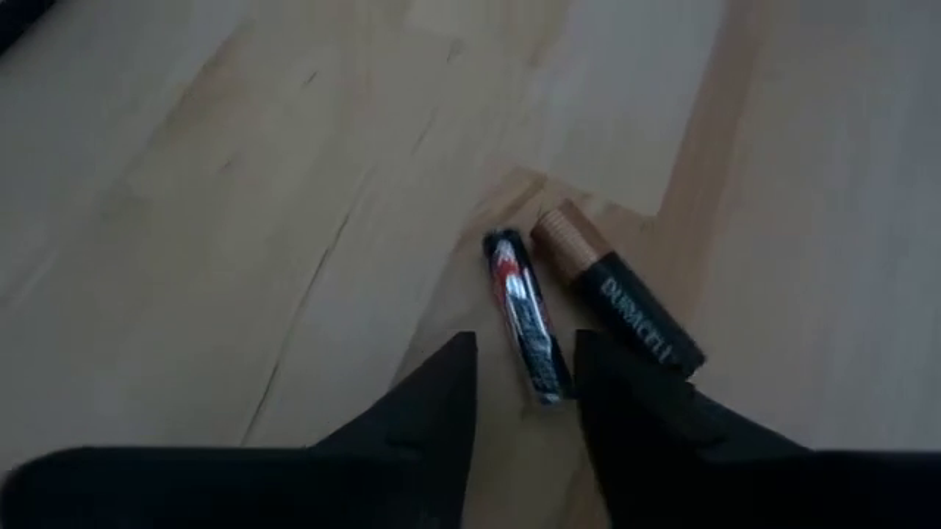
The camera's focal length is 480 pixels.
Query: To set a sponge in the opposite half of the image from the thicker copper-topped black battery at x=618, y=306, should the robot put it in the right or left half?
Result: Left
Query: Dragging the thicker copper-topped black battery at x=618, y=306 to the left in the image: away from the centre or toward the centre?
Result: Toward the centre
